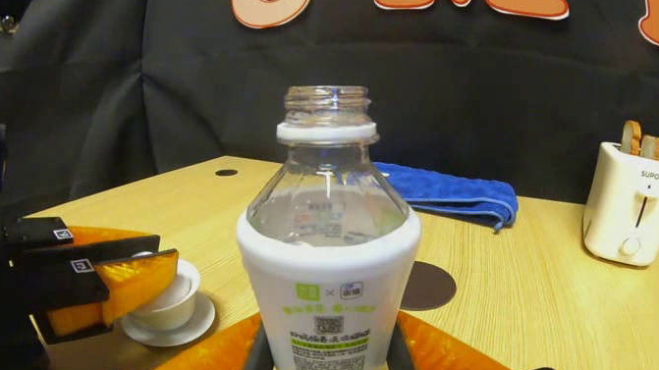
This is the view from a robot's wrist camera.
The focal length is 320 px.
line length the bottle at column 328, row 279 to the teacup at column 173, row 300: 190 millimeters
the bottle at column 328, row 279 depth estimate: 81 millimeters
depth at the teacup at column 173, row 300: 208 millimeters
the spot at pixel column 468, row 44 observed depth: 420 millimeters
